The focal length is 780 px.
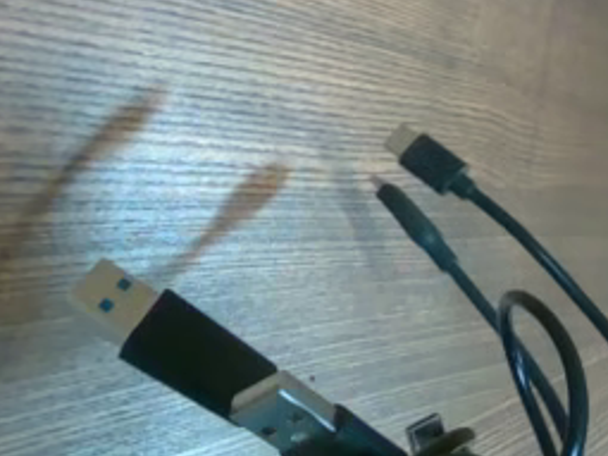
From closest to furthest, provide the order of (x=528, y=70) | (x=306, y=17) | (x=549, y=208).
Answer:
(x=306, y=17) → (x=528, y=70) → (x=549, y=208)

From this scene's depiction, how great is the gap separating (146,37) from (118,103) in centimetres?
2.0

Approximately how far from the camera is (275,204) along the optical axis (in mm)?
253

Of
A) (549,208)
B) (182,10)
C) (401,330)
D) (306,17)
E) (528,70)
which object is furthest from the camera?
(549,208)

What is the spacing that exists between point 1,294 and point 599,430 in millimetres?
500

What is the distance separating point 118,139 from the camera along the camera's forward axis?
0.20 metres

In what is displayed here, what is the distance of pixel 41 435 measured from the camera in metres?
0.19

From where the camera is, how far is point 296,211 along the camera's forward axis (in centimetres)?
26.2

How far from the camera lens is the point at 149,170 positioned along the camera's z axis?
21.2 cm

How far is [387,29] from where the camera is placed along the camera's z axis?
0.950 feet

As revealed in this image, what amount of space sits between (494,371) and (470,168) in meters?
0.12

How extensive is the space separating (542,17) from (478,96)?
72 mm

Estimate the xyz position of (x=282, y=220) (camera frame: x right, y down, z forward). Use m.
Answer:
(-0.007, -0.002, 0.257)

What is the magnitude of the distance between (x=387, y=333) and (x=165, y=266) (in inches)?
4.99

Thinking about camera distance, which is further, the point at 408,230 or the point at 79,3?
the point at 408,230

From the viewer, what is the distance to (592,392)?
0.54 meters

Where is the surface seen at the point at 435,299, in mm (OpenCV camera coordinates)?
(58, 32, 345)

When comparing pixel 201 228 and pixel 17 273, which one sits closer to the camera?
pixel 17 273

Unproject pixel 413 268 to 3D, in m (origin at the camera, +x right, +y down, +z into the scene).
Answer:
(0.046, 0.017, 0.326)

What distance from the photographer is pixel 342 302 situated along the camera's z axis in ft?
0.95

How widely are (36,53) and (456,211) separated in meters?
0.21

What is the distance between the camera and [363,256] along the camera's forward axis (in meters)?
0.30

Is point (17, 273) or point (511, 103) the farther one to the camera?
point (511, 103)
